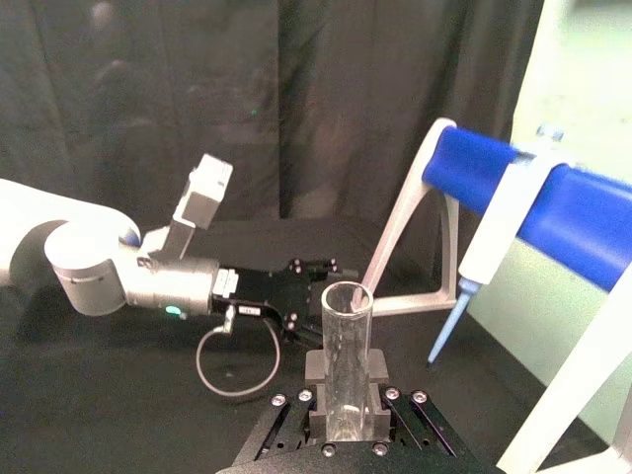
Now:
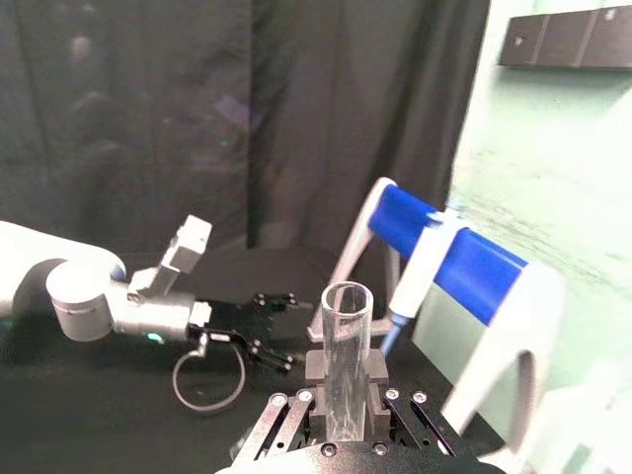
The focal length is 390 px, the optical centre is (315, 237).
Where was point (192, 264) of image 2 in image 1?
[209, 216]
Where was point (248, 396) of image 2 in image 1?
[285, 379]
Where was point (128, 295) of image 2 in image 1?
[139, 260]
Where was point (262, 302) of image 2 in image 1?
[298, 270]
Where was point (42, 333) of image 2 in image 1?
[60, 308]
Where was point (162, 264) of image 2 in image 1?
[174, 218]
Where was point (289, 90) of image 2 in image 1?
[323, 35]
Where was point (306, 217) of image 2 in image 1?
[344, 183]
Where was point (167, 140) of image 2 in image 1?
[189, 98]
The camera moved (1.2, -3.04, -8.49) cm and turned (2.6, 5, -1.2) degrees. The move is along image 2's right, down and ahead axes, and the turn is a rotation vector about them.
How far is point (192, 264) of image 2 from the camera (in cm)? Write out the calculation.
Match in image 1: (209, 216)
Lens distortion: small
Without the rotation = (209, 216) rotated by (-2.6, -5, 1.2) degrees = (172, 231)
Disparity in y = 231 - 264 = -33 px
Pixels from centre = 231 - 237 = -6 px
Depth = (focal length * move down - pixels from centre * move ahead) / disparity = (390 * (-3.04) - (-6) * (-8.49)) / (-33) = (-1185.6 - 50.94) / (-33) = -1236.54 / (-33) = 37.5 cm
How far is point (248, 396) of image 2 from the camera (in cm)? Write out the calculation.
Match in image 1: (285, 379)
Lens distortion: small
Without the rotation = (285, 379) rotated by (-2.6, -5, 1.2) degrees = (246, 400)
Disparity in y = 400 - 396 = 4 px, too small to triangulate
Depth by eye ~ 50.6 cm
